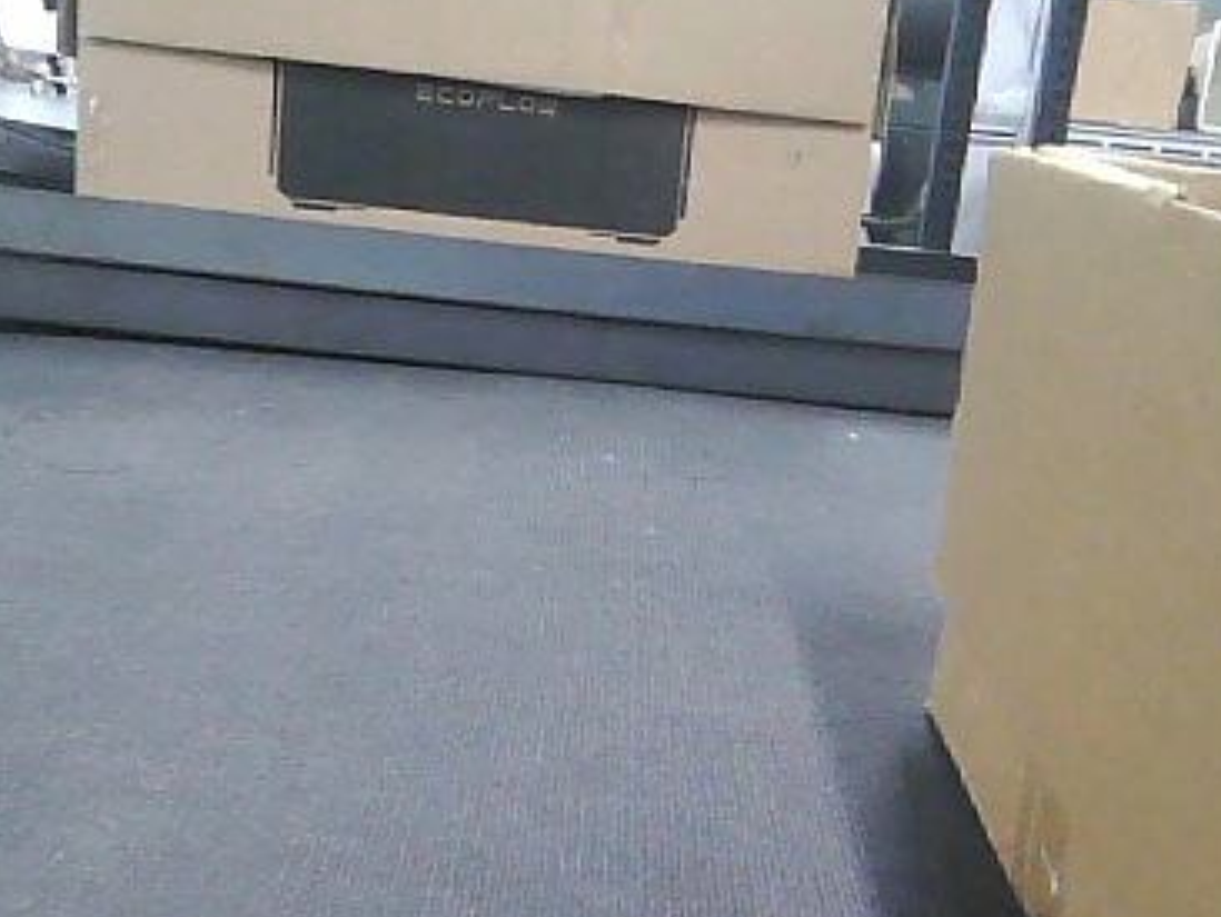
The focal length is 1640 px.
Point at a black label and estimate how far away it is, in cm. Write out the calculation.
Position in the image: (371, 138)
Opposite edges: (277, 130), (685, 173)
Apparent size = √((685 − 277)² + (173 − 130)²) = 410 px
True size ≈ 23.1 cm
Distance from the camera = focal length × true size / apparent size = 1640 × 23.1 / 410 = 92.4 cm
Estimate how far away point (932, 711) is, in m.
0.56
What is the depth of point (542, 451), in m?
0.82
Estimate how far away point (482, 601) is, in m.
0.62
